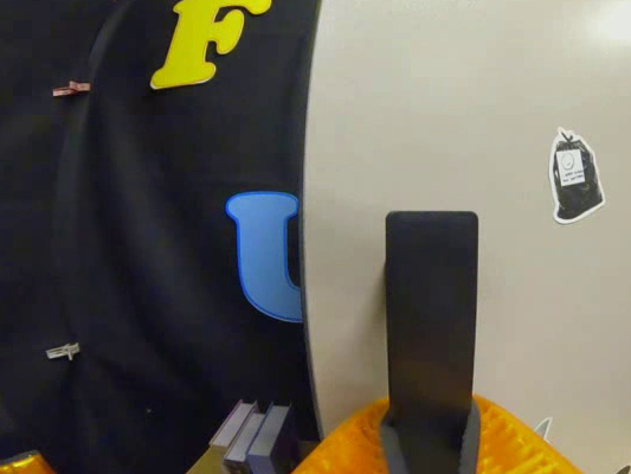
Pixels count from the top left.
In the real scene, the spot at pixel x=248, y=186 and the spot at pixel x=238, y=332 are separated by 0.342 metres, point to point.
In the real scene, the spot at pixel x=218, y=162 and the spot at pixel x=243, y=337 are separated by 0.411 metres, point to point.
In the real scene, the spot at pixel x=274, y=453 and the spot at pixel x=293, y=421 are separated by 0.112 metres, point to point.
